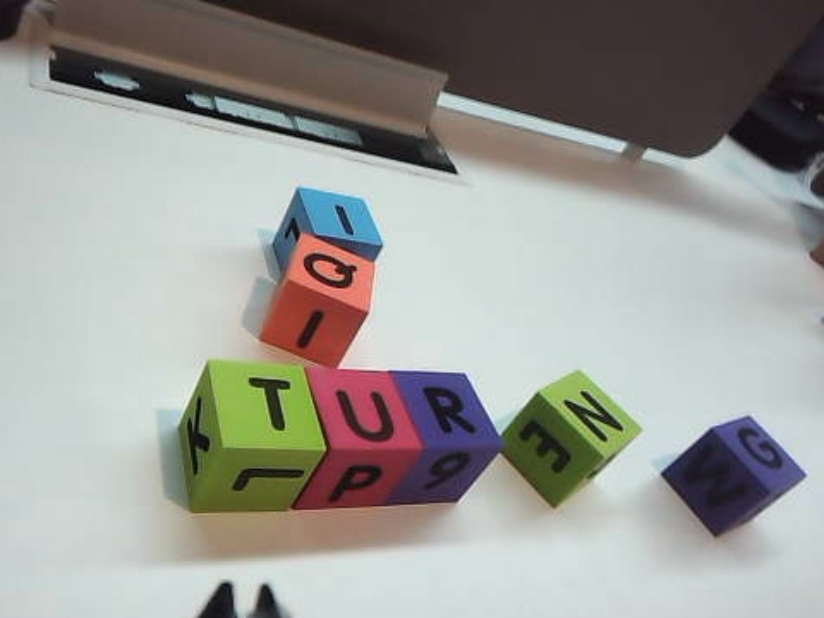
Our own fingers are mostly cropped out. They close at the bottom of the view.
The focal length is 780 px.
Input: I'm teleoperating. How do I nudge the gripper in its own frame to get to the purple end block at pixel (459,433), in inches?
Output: It's 3.1 in right, 6.7 in down and 9.8 in forward.
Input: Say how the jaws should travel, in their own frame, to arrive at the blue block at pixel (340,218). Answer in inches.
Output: Using the gripper's own axes, the move from the fingertips to the blue block at pixel (340,218) is 0.8 in right, 4.6 in down and 15.9 in forward.
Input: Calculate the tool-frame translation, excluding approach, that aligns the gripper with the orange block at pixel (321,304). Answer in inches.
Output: In gripper coordinates, pointing the fingers straight at the orange block at pixel (321,304) calls for a shift of 0.3 in right and 5.4 in down.
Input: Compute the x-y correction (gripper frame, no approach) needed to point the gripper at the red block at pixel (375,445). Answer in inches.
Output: To center the red block at pixel (375,445) on the tool axis, the gripper moves 1.3 in right and 6.2 in down.
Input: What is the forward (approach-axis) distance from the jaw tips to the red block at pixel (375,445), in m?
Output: 0.223 m from the fingertips.
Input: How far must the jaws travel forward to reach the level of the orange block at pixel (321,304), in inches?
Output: About 12.7 in, forward only.
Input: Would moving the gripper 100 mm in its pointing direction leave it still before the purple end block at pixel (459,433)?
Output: yes
